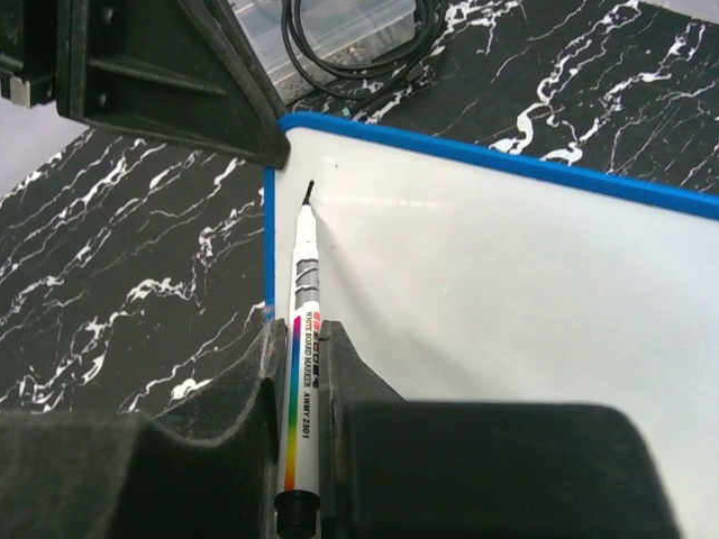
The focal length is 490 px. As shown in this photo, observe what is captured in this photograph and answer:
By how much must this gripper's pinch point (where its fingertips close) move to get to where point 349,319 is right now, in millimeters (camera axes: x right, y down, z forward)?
(12, 3, 69)

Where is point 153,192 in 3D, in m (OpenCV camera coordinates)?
(-0.202, -0.075, 0.466)

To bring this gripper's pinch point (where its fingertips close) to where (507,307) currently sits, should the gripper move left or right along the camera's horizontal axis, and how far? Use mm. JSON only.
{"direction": "right", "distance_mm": 70}

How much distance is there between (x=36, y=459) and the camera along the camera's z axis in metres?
0.03

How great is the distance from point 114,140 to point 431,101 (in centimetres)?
34.4

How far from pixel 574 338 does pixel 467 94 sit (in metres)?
0.32

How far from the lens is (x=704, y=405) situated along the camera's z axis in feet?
0.52

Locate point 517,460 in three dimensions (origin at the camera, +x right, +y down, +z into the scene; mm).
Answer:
(10, 13, 33)

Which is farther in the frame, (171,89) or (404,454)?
(171,89)

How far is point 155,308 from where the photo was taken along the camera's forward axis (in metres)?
0.40

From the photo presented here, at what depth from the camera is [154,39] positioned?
0.17 metres

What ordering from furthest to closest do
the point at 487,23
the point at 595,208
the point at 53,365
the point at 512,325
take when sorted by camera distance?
the point at 487,23 > the point at 53,365 > the point at 512,325 > the point at 595,208

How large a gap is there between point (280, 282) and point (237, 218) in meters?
0.22

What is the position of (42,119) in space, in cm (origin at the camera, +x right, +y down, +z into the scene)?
(-36.6, -17.3, 53.8)

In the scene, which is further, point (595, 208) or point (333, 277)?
point (333, 277)

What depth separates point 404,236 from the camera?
0.19m

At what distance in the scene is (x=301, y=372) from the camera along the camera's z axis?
118 millimetres

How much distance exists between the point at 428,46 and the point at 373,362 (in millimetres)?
350

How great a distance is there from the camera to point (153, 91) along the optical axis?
18.2 cm

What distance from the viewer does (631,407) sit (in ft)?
0.56

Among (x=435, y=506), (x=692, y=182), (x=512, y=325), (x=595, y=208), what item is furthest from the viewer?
(x=692, y=182)

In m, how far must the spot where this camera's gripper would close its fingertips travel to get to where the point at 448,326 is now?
0.07

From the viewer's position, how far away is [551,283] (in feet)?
0.55

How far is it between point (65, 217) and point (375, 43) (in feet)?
1.16

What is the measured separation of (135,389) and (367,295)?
9.92 inches

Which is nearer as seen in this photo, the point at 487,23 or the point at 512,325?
the point at 512,325

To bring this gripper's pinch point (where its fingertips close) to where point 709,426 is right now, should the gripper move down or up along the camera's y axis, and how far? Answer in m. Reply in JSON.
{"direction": "down", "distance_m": 0.031}
